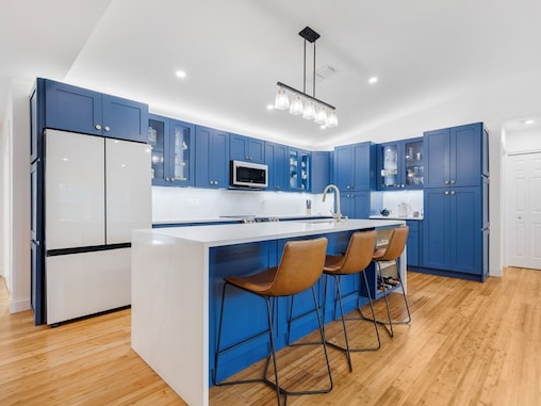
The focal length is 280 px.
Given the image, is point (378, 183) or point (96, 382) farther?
point (378, 183)

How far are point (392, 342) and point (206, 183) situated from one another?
3.23 meters

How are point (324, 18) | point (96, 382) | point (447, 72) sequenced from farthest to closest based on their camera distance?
point (447, 72) → point (324, 18) → point (96, 382)

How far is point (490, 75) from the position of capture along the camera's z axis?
4013 mm

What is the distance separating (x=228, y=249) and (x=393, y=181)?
14.5ft

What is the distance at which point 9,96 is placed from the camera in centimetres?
330

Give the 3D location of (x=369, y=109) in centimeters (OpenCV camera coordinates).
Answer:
(173, -162, 488)

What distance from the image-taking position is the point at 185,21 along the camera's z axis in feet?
8.63

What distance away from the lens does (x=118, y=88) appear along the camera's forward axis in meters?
3.58

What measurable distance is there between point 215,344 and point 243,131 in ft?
13.6

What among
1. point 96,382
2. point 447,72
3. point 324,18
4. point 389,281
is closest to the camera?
point 96,382

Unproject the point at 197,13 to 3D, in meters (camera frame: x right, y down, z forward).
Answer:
(-0.63, -1.66, 2.56)

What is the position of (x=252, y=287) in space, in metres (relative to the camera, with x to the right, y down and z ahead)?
(-0.09, 0.48, 1.58)

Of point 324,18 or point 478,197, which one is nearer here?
point 324,18

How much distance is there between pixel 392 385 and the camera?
1.67 m

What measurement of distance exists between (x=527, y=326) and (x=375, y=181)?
3396 millimetres

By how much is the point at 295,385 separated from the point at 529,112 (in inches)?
194

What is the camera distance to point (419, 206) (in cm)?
516

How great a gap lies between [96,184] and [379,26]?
10.7 ft

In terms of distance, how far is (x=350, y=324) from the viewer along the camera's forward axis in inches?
101

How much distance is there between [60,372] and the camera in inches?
75.4

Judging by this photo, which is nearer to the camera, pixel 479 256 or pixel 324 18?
pixel 324 18

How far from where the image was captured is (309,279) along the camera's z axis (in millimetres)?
1642
